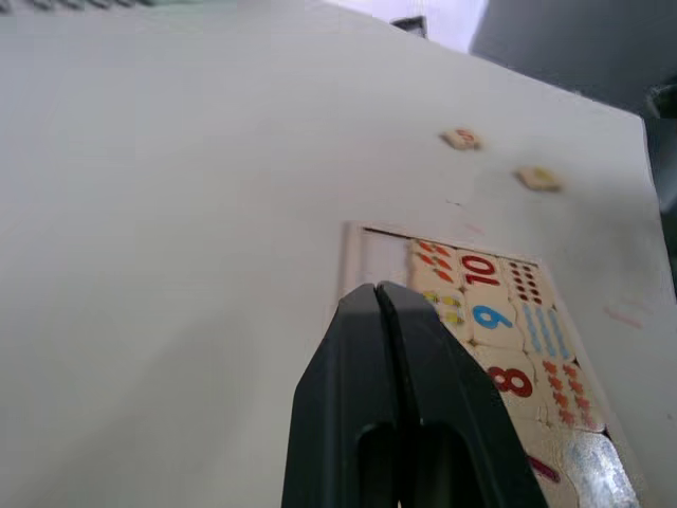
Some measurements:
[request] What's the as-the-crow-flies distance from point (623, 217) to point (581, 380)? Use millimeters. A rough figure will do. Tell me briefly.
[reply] The distance separating point (623, 217) and point (581, 380) is roughly 217 millimeters.
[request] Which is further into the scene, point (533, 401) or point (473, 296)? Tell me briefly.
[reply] Between point (533, 401) and point (473, 296), the more distant from the lens is point (473, 296).
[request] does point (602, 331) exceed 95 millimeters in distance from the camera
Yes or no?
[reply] Yes
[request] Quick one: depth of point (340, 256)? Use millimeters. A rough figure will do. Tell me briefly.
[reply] Measured from the camera, point (340, 256) is 229 millimeters away.
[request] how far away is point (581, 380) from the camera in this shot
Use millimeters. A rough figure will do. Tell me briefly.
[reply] Point (581, 380) lies at roughly 196 millimeters from the camera.
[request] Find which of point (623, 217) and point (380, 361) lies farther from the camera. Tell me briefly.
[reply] Measured from the camera, the farther of point (623, 217) and point (380, 361) is point (623, 217).
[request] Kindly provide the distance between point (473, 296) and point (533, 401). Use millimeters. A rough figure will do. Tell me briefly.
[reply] distance from point (473, 296) to point (533, 401) is roughly 61 millimeters
